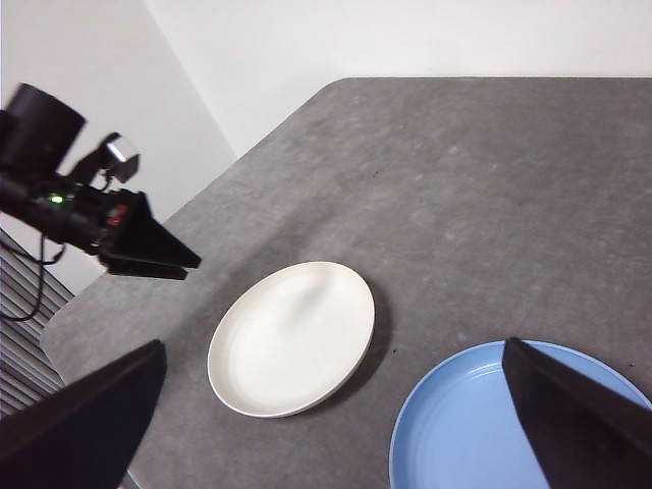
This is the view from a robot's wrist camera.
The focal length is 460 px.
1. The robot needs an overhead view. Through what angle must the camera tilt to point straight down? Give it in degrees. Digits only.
51
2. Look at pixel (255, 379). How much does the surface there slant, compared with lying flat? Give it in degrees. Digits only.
3
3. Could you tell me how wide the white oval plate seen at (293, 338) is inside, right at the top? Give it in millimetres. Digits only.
191
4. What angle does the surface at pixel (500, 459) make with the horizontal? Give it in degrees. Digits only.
3
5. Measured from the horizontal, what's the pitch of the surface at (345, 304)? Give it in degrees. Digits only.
18
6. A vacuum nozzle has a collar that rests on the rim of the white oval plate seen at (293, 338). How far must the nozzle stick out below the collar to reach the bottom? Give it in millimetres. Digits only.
20
